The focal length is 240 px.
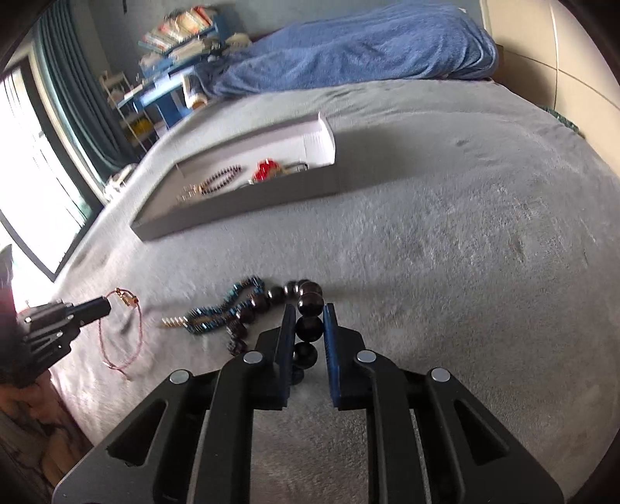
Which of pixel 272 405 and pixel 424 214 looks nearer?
pixel 272 405

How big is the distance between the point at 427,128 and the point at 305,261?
318 mm

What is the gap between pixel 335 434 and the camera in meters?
0.106

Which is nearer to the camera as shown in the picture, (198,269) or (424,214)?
(424,214)

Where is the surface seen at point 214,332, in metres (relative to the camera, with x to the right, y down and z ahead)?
(-0.074, 0.063, 0.174)

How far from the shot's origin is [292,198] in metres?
0.254

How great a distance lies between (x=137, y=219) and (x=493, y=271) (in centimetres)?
42.9

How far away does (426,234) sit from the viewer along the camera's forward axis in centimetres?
18.6

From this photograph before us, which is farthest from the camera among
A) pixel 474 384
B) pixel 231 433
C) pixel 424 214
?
pixel 424 214

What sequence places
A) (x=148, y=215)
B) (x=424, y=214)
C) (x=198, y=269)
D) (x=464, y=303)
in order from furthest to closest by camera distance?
(x=148, y=215) > (x=198, y=269) > (x=424, y=214) > (x=464, y=303)

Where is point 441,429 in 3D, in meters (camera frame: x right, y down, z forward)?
(0.037, 0.049, 0.045)

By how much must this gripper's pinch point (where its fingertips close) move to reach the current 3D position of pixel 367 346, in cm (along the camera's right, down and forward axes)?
(3.7, 2.2, 1.1)

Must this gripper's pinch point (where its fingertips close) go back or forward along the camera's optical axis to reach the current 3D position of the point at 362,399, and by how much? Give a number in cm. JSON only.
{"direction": "back", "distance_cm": 6.5}

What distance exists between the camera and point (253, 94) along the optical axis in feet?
2.833

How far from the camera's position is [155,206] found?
329 millimetres

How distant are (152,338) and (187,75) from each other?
118.1cm

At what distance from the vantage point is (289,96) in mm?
683

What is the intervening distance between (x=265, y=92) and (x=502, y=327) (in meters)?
1.082

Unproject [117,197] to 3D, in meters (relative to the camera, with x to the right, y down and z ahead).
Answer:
(-0.497, -0.150, 0.468)

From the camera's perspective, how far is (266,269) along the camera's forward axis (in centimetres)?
20.5

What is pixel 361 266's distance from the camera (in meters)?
0.183

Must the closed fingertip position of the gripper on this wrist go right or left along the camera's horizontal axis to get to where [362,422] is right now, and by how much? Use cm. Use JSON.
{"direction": "right", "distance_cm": 3.0}

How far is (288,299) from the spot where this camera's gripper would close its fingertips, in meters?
0.050

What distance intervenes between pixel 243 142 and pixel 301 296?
0.354 meters

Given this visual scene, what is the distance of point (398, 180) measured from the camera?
0.243 m

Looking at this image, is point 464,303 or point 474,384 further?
point 464,303

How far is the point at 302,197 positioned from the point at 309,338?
17.7 cm
